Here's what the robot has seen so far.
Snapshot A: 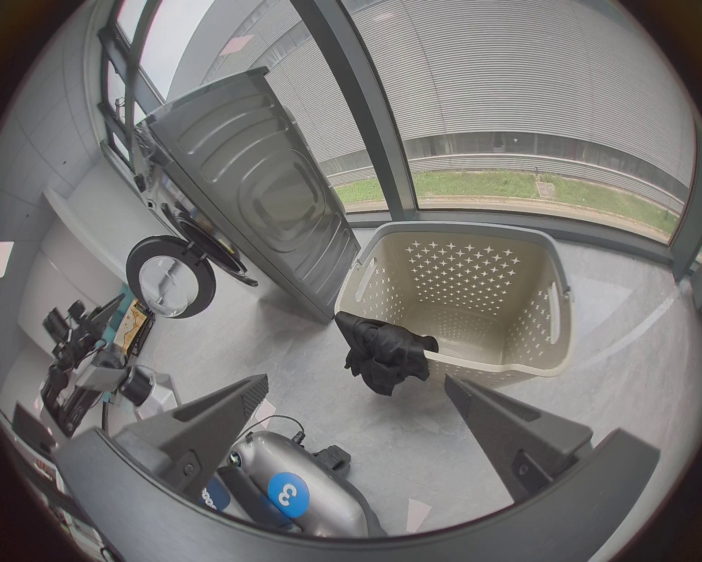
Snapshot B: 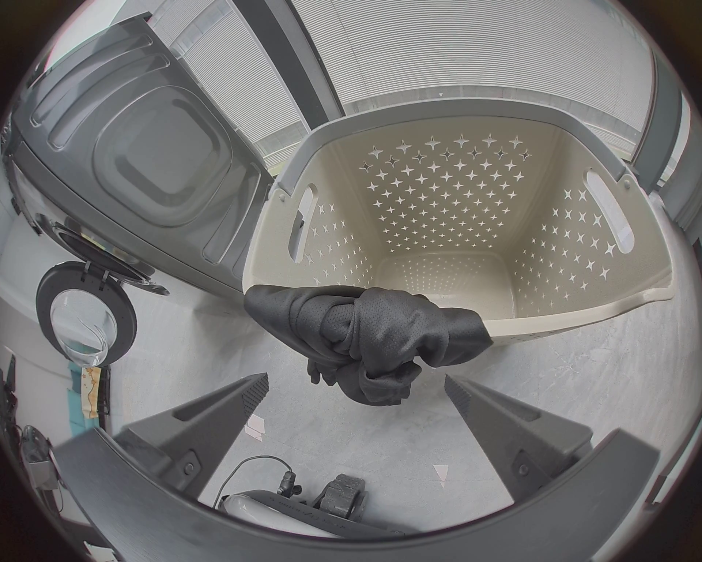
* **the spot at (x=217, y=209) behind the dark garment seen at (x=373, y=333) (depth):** 0.23 m.
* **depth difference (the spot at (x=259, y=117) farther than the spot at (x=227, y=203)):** 0.16 m.
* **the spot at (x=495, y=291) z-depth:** 0.37 m.
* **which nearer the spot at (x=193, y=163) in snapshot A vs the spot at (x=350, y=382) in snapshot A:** The spot at (x=193, y=163) in snapshot A.
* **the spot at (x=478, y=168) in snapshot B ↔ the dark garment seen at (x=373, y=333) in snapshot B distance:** 0.29 m.
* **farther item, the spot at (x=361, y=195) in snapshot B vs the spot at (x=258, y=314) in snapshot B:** The spot at (x=361, y=195) in snapshot B.
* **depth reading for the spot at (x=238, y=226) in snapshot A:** 0.40 m.
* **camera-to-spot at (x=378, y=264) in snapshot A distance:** 0.45 m.
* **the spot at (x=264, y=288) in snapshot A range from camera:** 0.65 m.
